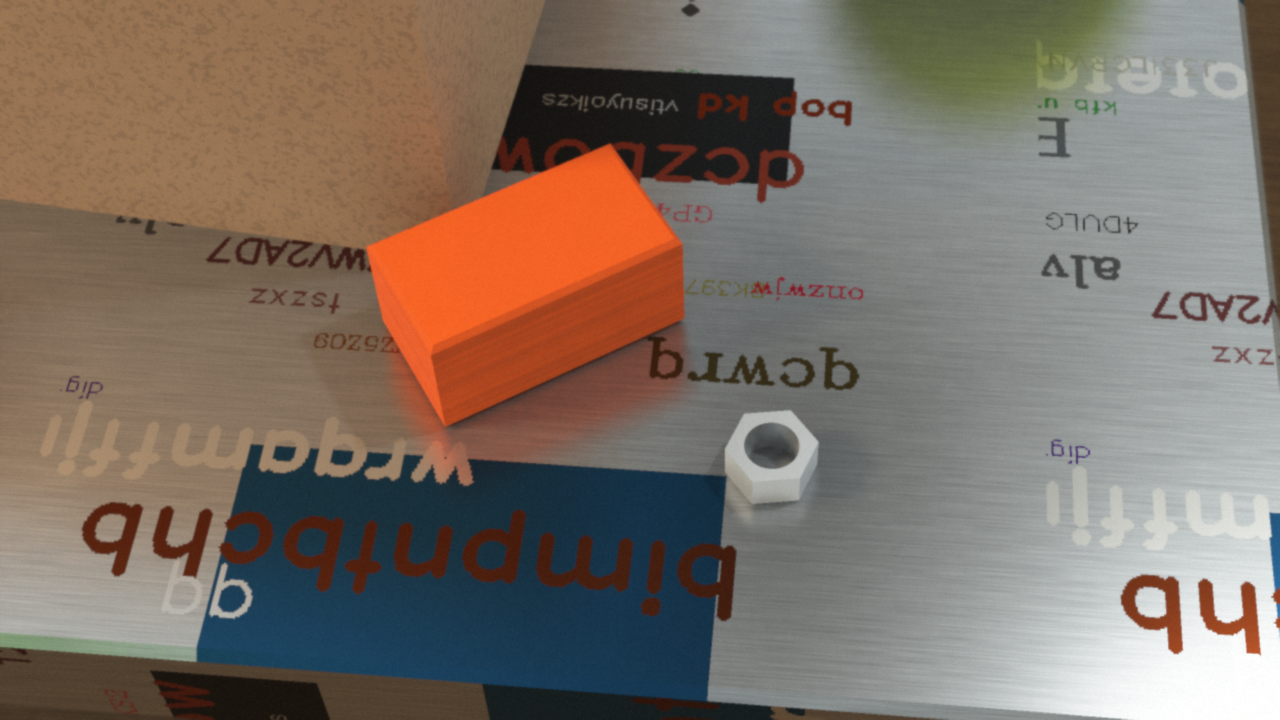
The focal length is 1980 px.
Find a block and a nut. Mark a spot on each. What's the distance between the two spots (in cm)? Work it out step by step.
Block: at (528, 282), depth ≈ 39.0 cm
Nut: at (775, 435), depth ≈ 39.5 cm
Difference in the image plane ≈ 5.8 cm
Depth difference = 39.5 − 39.0 = 0.5 cm
Distance = √(difference in the image plane² + depth difference²) = √(5.8² + 0.5²) = 5.8 cm
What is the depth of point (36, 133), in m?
0.421
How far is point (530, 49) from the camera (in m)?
0.465
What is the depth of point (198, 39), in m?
0.386
